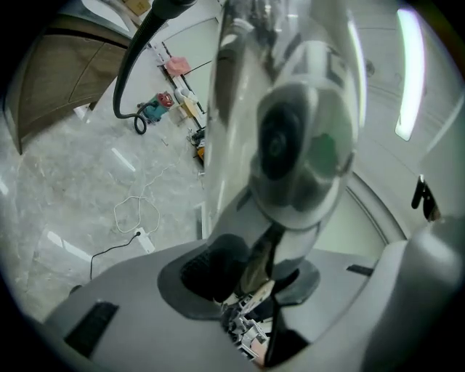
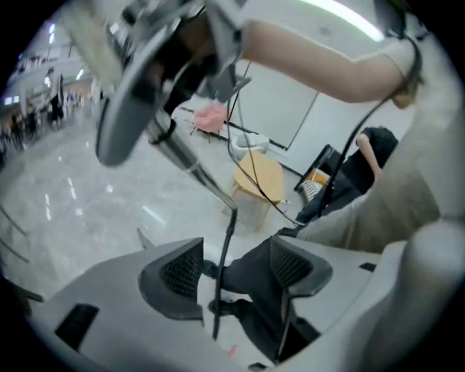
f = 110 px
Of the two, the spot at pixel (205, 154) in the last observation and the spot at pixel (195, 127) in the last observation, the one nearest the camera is the spot at pixel (205, 154) in the last observation.
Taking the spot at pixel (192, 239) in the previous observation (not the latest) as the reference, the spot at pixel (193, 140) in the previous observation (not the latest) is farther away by 1.53 metres.
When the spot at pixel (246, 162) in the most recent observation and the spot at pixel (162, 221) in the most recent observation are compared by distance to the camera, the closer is the spot at pixel (162, 221) in the most recent observation.
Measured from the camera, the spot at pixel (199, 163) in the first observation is 2.67 metres away.
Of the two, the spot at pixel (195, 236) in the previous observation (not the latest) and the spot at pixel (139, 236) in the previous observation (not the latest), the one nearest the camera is the spot at pixel (139, 236) in the previous observation (not the latest).
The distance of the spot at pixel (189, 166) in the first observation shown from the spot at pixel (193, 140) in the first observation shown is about 1.12 metres.
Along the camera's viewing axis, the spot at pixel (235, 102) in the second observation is 2.39 metres out.
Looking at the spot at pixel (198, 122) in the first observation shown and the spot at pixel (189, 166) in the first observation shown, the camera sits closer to the spot at pixel (189, 166) in the first observation shown.
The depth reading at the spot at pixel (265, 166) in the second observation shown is 1.25 metres.
